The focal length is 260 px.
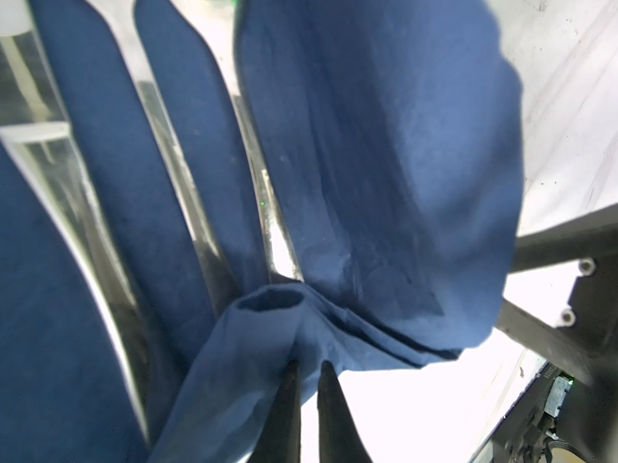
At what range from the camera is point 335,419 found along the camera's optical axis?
0.221 feet

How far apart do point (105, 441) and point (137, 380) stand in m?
0.016

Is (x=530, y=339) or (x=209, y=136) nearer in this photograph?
(x=209, y=136)

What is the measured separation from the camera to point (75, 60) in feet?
0.185

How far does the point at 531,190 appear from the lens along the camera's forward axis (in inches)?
7.01

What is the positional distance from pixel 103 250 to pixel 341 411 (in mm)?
71

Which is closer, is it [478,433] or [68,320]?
[68,320]

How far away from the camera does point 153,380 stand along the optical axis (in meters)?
0.075

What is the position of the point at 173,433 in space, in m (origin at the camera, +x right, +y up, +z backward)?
(-0.039, -0.055, -0.077)

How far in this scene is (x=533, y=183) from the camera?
0.177 metres

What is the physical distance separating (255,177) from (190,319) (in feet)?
0.143

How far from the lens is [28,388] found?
0.204ft

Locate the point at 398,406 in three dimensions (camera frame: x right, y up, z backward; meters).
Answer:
(0.049, -0.089, -0.143)

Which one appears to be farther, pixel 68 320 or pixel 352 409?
pixel 352 409

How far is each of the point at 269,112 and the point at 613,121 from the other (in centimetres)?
34.2

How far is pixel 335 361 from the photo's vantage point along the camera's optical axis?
0.104 meters

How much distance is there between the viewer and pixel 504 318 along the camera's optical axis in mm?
90

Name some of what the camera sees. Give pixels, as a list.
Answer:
- napkin [390,160]
